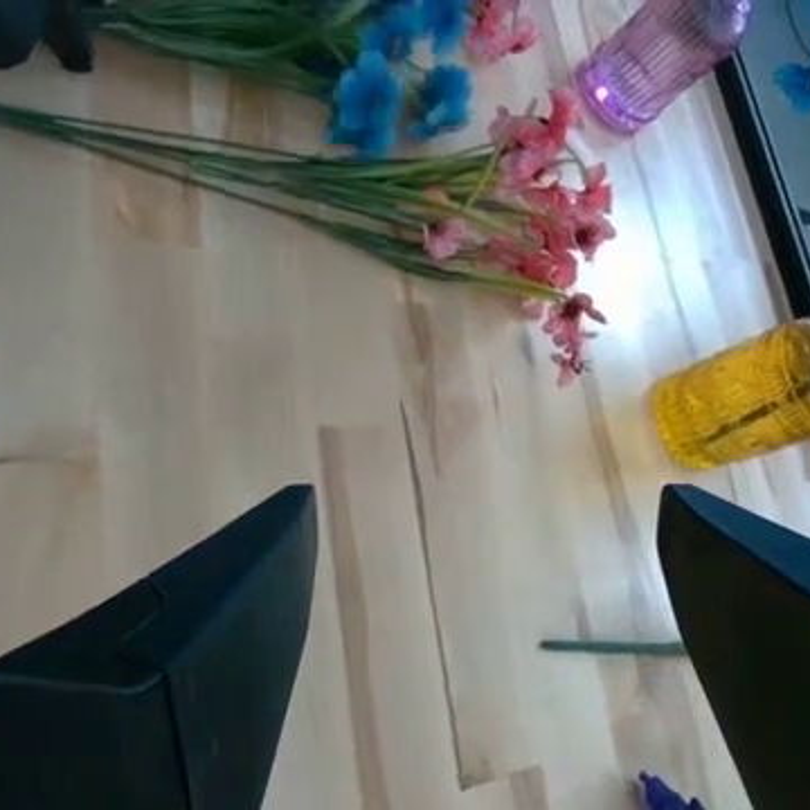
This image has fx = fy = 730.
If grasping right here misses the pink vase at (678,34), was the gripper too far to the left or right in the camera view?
left
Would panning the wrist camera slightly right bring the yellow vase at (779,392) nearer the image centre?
yes
